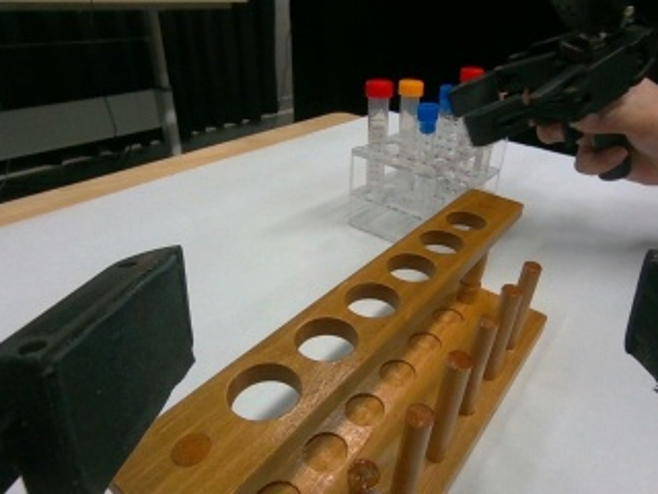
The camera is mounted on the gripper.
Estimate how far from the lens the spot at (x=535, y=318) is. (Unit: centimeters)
27.8 centimeters
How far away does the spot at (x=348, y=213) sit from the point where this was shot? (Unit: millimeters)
424 millimeters
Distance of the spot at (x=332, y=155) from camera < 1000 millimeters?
yes
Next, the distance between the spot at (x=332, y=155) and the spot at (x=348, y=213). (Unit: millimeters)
166 millimeters
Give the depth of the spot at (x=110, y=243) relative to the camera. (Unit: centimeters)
38.2 centimeters
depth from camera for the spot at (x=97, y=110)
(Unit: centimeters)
171.0 centimeters
